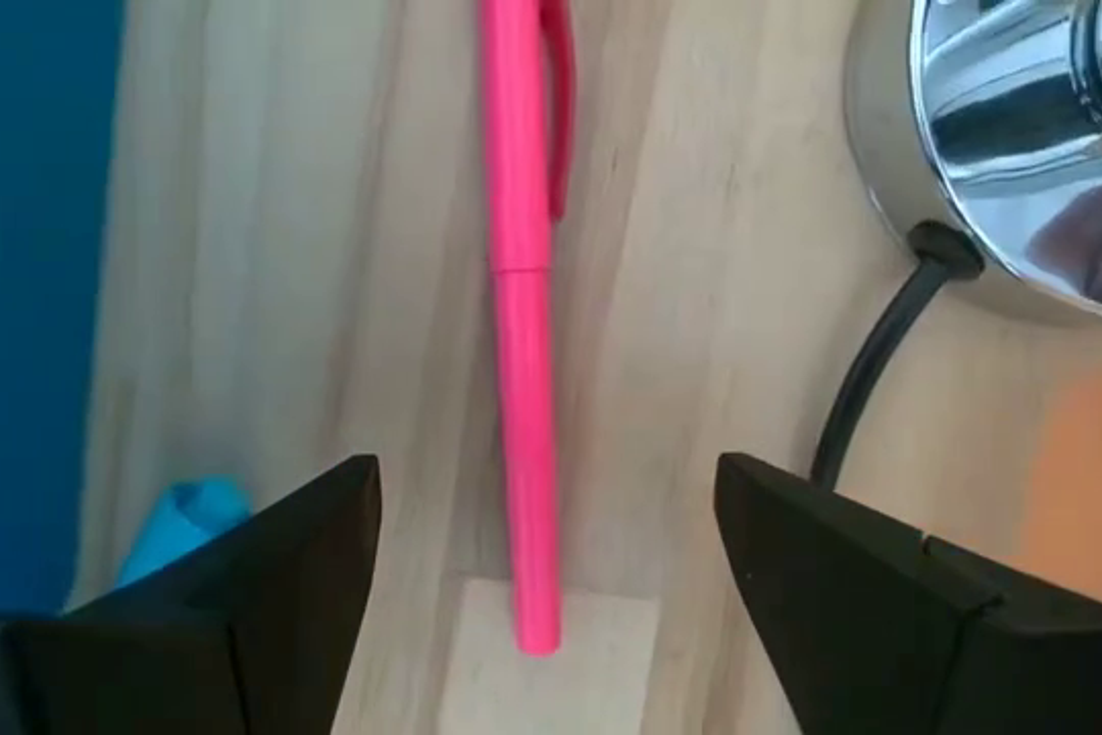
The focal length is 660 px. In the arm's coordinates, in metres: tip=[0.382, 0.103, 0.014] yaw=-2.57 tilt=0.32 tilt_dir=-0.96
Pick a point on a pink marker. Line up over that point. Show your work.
Pink marker: pixel (521, 388)
Where the gripper would land: (549, 470)
Error right in the picture ≈ -0.006 m
Error up in the picture ≈ 0.015 m
Picture right, in the arm's axes = (cos(yaw), sin(yaw)) = (cos(-2.57), sin(-2.57)) = (-0.841, -0.541)
Picture up, in the arm's axes = (-sin(yaw), cos(yaw)) = (0.541, -0.841)
Move = error right × picture right + error up × picture up = -0.006 × (-0.841, -0.541) + 0.015 × (0.541, -0.841) = (0.013, -0.009) m
New position = tip + move = (0.382, 0.103) + (0.013, -0.009) = (0.395, 0.094) m
Length of the move = √(0.013² + (-0.009)²) = 0.016 m
Lined up to begin with (within 0.02 m)? 0.016 < 0.02, so yes
